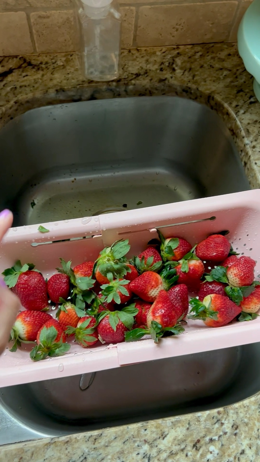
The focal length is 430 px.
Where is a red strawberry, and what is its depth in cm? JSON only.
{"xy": [214, 310], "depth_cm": 45.1}
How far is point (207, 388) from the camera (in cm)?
54.9
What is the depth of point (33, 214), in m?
0.660
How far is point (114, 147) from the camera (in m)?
0.667
